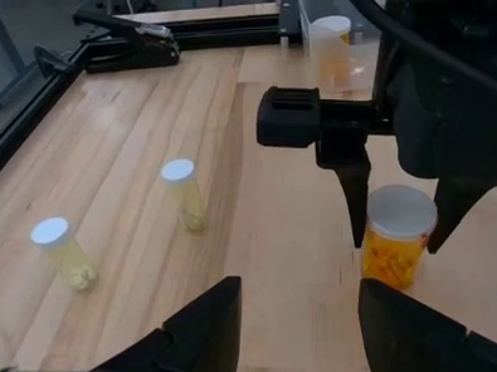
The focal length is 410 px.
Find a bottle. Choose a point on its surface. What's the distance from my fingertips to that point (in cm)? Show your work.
Where the fingertips would meet: pixel (308, 301), depth ≈ 11.0 cm
Bottle: pixel (50, 234), depth ≈ 28.2 cm
Ahead = object depth - fingertip depth = 28.2 - 11.0 = 17.2 cm
Right of the fingertips ≈ -16.3 cm
Down from the fingertips ≈ -1.6 cm
Total distance = √(ahead² + right² + down²) = √(17.2² + (-16.3)² + (-1.6)²) = 23.8 cm
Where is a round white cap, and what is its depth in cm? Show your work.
Position in the image: (180, 169)
Opposite edges: (161, 170), (194, 170)
Apparent size = 194 - 161 = 33 px
Physical size ≈ 2.6 cm
Distance from the camera = focal length · physical size / apparent size = 410 · 2.6 / 33 = 32.3 cm
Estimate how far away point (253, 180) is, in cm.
39.9
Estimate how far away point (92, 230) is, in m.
0.371
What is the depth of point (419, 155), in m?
0.171
